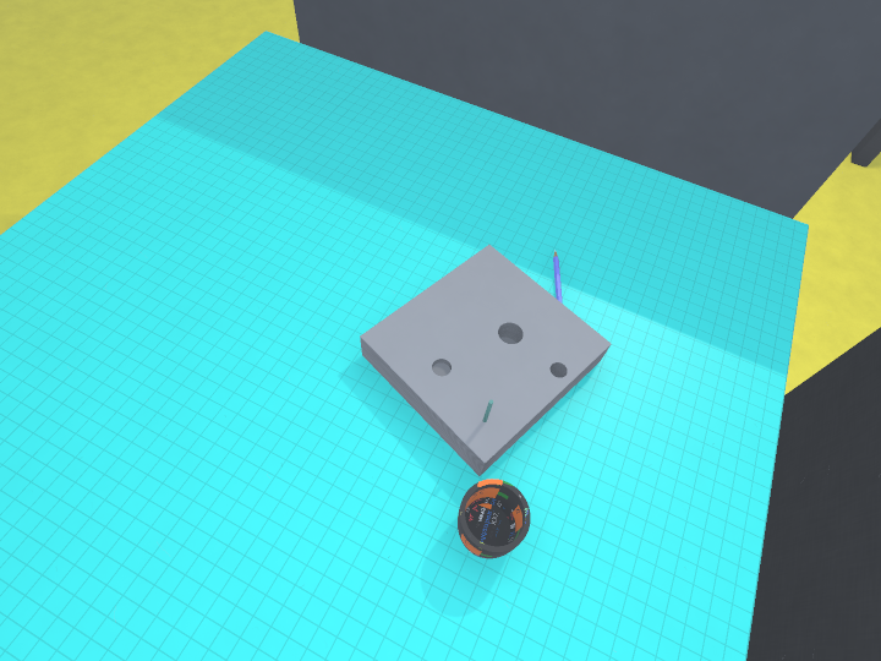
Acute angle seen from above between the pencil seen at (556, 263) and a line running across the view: 87 deg
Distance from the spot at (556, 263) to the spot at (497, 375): 20.0 cm
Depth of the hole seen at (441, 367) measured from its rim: 0.8 cm
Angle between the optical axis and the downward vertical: 32 deg
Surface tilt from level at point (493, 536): 0 deg
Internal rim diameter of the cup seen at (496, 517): 5.1 cm
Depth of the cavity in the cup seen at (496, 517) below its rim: 5.2 cm
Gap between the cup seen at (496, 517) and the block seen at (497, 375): 1.9 cm
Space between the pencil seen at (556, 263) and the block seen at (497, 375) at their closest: 0.8 cm
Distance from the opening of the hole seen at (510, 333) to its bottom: 3.0 cm
